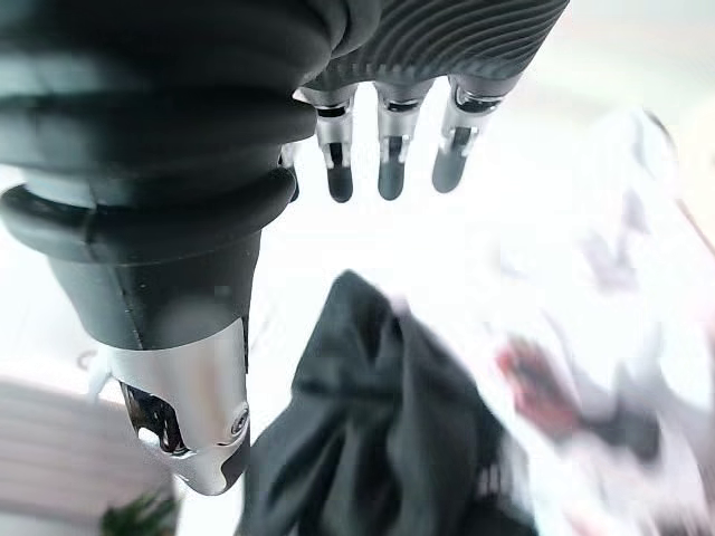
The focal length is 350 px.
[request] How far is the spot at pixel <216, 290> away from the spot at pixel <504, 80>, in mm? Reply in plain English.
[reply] From the spot at pixel <216, 290> to the spot at pixel <504, 80> it is 105 millimeters.
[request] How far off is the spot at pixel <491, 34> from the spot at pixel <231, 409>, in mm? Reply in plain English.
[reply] The segment joining the spot at pixel <231, 409> and the spot at pixel <491, 34> has a length of 110 millimeters.
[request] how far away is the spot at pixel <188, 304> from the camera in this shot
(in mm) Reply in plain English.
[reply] From the lens, the spot at pixel <188, 304> is about 68 millimeters away.
